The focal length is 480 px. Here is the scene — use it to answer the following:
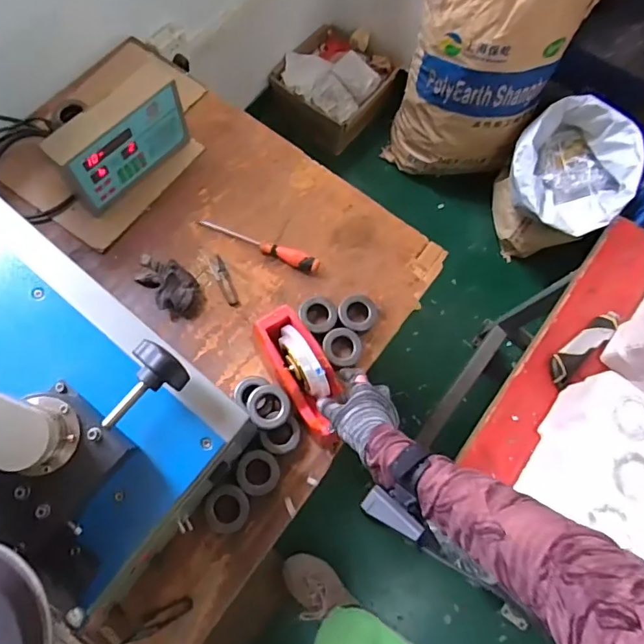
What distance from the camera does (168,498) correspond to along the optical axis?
525 millimetres

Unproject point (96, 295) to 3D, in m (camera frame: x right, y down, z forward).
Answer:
(-0.272, -0.032, 0.555)

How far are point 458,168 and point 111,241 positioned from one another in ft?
3.69

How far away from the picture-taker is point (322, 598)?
117.5 centimetres

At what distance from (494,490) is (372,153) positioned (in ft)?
4.40

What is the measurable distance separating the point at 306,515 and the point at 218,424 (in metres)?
0.85

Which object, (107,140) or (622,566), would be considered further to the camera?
(107,140)

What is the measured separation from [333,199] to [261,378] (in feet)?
1.14

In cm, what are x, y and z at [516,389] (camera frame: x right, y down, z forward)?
(28.7, 9.7, 75.5)

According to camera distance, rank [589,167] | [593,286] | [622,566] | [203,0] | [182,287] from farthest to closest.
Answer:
[589,167], [203,0], [593,286], [182,287], [622,566]

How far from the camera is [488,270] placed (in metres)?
1.59

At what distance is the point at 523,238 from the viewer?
1.48 m

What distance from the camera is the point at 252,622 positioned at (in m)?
1.21

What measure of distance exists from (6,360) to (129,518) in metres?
0.22

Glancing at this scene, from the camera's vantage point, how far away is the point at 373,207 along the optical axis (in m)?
0.85

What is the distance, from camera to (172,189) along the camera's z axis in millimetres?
830

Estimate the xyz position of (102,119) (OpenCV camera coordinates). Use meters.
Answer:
(-0.334, -0.308, 0.684)

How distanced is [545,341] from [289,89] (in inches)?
43.93

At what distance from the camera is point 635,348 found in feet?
2.36

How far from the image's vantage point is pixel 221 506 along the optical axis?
2.205 ft

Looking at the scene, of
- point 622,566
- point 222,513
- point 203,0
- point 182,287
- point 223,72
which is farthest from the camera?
point 223,72

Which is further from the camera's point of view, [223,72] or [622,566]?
[223,72]
